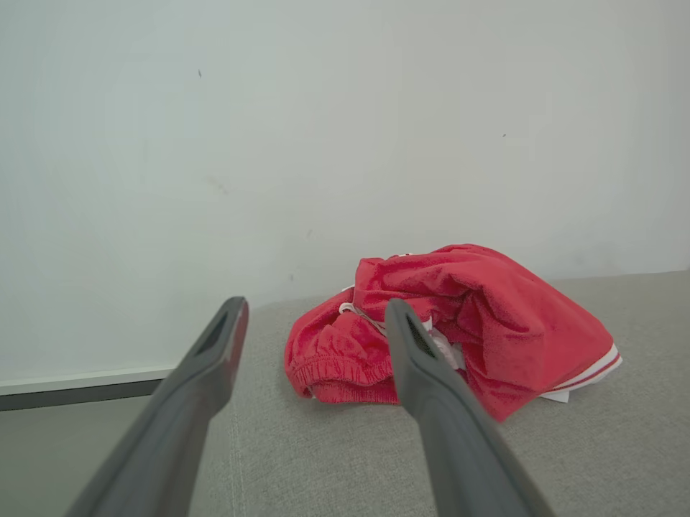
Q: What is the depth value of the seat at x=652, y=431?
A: 25.1 centimeters
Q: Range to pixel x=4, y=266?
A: 50.7 centimeters
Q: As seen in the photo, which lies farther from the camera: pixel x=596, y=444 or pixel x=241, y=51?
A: pixel x=241, y=51
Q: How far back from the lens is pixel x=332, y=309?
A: 31.8 centimeters
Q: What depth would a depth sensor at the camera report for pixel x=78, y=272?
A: 54.8 centimeters
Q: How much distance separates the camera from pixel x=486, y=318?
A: 24.2 centimeters
